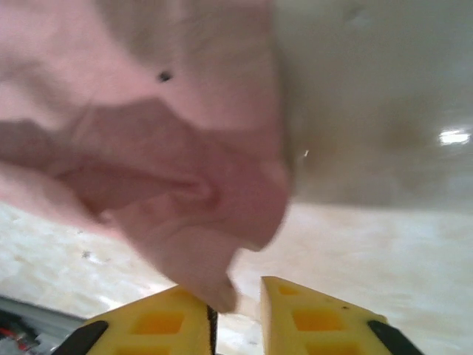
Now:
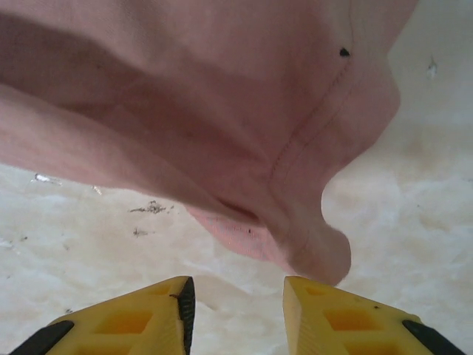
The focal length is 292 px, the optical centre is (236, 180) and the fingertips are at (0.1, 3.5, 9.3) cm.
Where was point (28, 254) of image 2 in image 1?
[116, 270]
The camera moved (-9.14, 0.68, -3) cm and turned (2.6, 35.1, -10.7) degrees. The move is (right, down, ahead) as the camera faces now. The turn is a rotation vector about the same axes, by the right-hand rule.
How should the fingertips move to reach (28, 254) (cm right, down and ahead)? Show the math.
In image 1: (116, 270)
Lens distortion: small
With the camera's turn undone = (116, 270) rotated by (-2.6, -35.1, 10.7) degrees = (-267, 292)
Disparity in x = -267 - 28 = -295 px
Pixels from centre = -267 - 236 = -503 px
Depth = (focal length · move right - pixels from centre · move ahead) / disparity = (292 · (-9.14) - (-503) · (-3)) / (-295) = (-2668.88 - 1509) / (-295) = -4177.88 / (-295) = 14.2 cm
Right of the camera ≈ -10.3 cm
Down from the camera ≈ 3.6 cm
From the fingertips = (right, down, depth) - fingertips = (-10.3, 3.6, 14.2) - (0.1, 3.5, 9.3) = (-10.4, 0.1, 4.9) cm
Between the fingers? no
